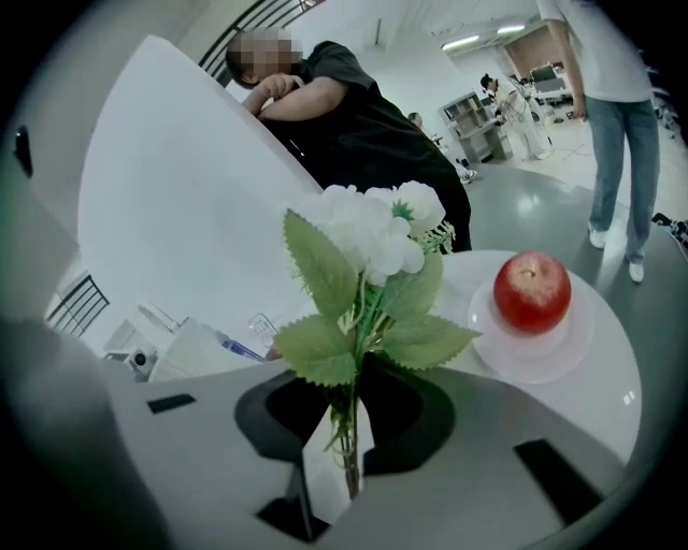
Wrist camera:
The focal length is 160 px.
| nearest pick (the surface at (407, 158), the surface at (455, 258)) | The surface at (455, 258) |
| farther one between the surface at (221, 312) and the surface at (290, 140) | The surface at (221, 312) |
| Distance (the surface at (229, 319), the surface at (290, 140)) | 28.4 inches |
| depth to the surface at (264, 226) | 15.6 inches |
| depth of the surface at (201, 280) | 19.7 inches |
| the surface at (229, 319) camera depth | 23.8 inches |
| est. distance the surface at (264, 226) to the surface at (407, 158) | 16.8 inches |
| line length the surface at (201, 280) to the surface at (455, 258) | 31.3 inches |
